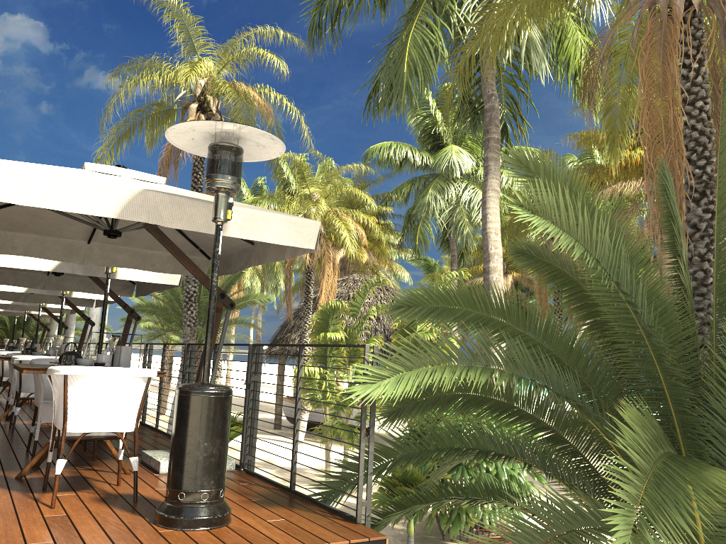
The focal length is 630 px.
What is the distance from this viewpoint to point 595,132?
18281mm

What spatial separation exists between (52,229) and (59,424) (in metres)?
2.50

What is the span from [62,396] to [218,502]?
1152 mm

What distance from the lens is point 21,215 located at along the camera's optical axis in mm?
5342

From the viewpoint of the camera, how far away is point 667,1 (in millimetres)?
6578

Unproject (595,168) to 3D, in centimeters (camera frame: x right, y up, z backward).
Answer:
(669, 265, -1812)

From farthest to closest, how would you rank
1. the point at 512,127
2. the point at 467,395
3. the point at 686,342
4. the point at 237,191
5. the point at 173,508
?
1. the point at 512,127
2. the point at 467,395
3. the point at 686,342
4. the point at 237,191
5. the point at 173,508

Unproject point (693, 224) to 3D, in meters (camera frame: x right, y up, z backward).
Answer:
(3.42, 0.36, -6.49)

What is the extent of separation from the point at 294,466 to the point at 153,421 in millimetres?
22869

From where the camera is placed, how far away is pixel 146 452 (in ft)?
16.5

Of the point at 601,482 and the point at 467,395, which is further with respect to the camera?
the point at 467,395

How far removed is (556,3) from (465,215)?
21.0m

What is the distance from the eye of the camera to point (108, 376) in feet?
12.0

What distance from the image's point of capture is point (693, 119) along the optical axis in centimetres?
665

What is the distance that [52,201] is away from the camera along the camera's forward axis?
3.60m

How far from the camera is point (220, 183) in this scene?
3587mm

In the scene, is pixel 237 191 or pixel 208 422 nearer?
pixel 208 422

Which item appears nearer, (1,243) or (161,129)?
(1,243)

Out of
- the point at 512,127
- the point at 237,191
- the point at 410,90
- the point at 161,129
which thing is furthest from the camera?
the point at 161,129

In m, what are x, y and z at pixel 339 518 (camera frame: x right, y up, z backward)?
(-0.14, -1.48, -3.60)

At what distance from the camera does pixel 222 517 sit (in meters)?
3.30

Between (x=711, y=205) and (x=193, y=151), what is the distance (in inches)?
207

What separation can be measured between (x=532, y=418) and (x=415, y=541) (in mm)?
5908
